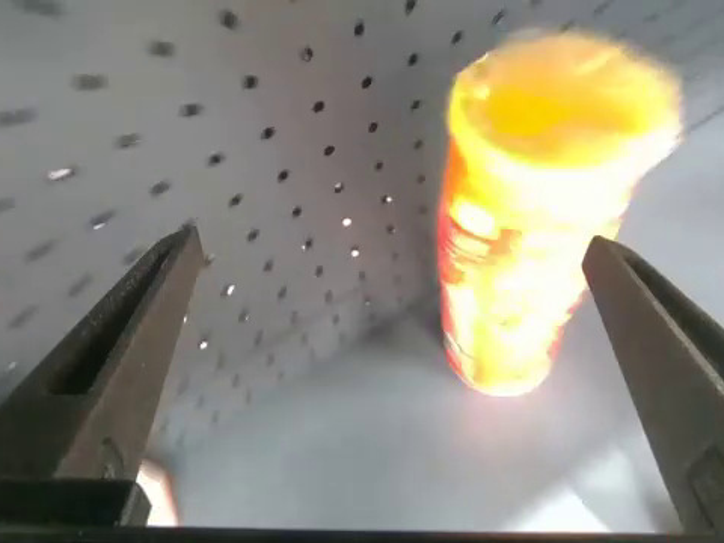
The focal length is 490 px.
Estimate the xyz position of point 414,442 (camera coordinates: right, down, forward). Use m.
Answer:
(0.033, 0.107, 0.310)

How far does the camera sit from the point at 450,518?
282 millimetres

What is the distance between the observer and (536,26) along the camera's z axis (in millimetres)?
258

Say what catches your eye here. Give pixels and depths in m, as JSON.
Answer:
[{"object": "back can", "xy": [533, 227], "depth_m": 0.186}]

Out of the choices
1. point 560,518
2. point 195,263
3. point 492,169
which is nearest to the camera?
point 195,263

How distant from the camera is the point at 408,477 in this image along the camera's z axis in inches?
11.70

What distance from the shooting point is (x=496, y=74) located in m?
0.182

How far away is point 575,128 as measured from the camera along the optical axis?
16.5 centimetres

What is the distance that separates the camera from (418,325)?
35.6cm

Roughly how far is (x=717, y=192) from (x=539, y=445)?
0.304 m

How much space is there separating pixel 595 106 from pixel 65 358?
167 millimetres

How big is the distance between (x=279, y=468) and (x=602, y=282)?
9.62 inches

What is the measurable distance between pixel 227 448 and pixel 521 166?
248mm

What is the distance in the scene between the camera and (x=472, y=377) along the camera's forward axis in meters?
0.319

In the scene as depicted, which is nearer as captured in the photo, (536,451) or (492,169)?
(492,169)

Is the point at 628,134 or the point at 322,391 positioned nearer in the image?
the point at 628,134

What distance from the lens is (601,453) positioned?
30.1cm

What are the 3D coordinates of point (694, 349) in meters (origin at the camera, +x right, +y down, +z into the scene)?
(0.058, 0.013, 0.086)
